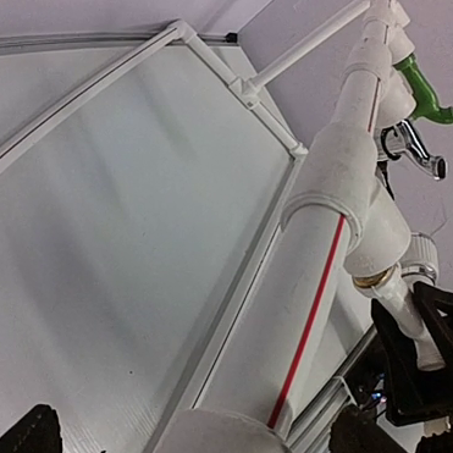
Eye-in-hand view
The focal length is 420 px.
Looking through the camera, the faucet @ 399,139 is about 30 cm away.
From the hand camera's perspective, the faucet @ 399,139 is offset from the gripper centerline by 1 cm up.
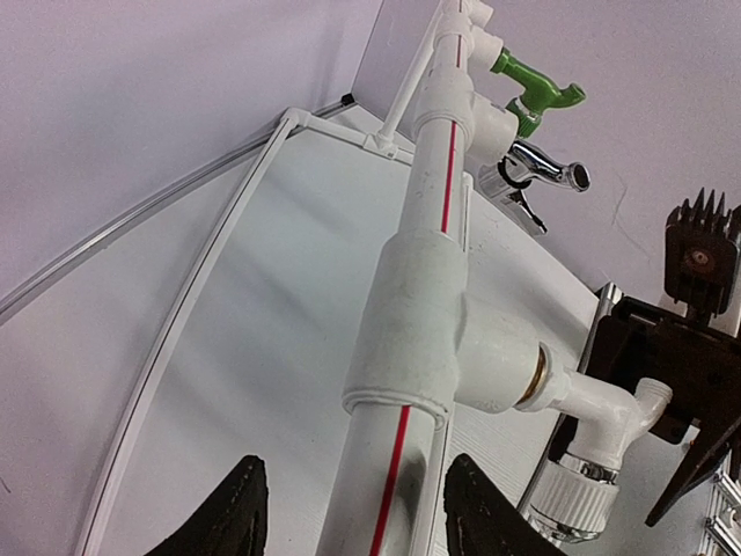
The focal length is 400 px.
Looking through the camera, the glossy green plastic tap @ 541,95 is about 33 cm away.
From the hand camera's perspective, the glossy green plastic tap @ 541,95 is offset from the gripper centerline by 10 cm up.
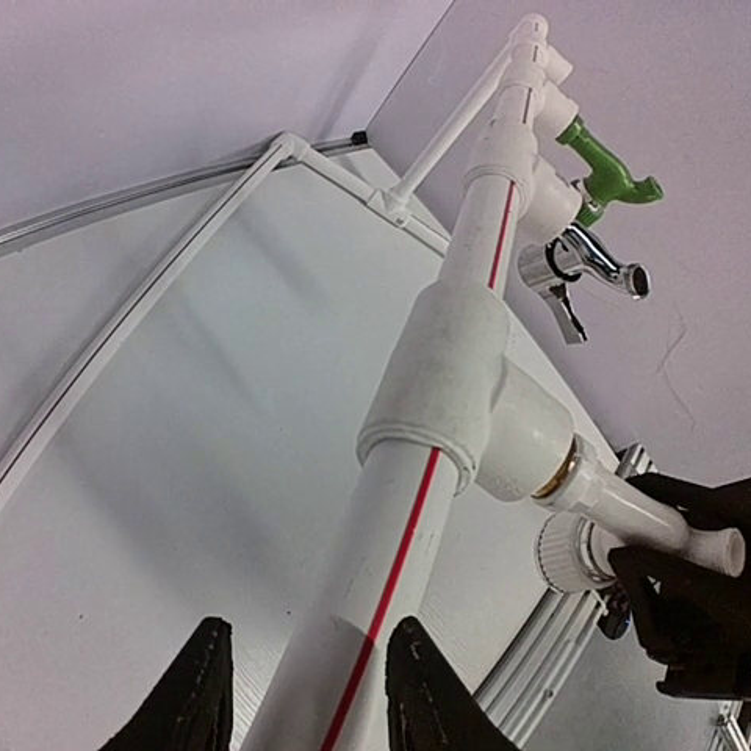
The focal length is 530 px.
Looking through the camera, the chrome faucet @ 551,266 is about 28 cm away.
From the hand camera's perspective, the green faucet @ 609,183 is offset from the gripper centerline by 6 cm up.
